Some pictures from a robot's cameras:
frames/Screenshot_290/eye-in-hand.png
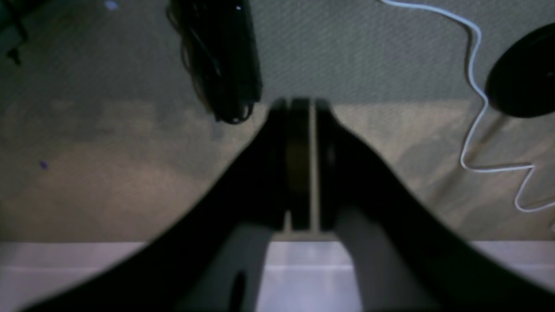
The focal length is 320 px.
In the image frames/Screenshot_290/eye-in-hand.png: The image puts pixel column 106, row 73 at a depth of 55cm.
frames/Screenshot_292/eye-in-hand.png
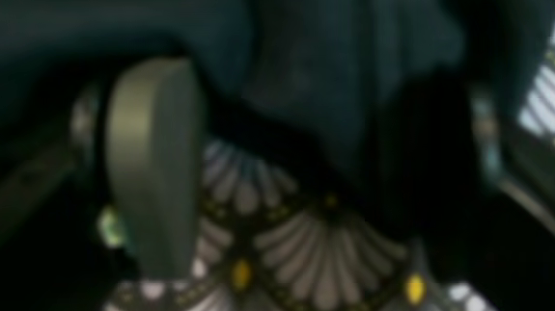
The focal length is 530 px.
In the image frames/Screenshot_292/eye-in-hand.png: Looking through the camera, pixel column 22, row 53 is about 10cm away.
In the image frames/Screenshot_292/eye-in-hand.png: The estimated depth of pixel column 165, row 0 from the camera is 10cm.
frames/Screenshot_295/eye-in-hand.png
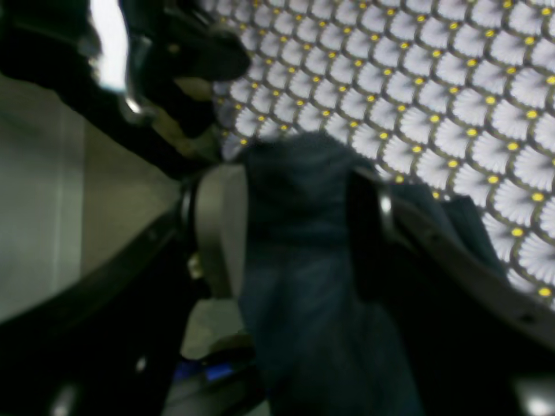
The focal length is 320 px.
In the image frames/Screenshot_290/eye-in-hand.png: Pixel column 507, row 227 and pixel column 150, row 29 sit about 92cm from each other.
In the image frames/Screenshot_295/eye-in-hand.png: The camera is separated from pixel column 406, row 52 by 25cm.
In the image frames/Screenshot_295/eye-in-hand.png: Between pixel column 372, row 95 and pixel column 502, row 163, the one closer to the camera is pixel column 502, row 163.
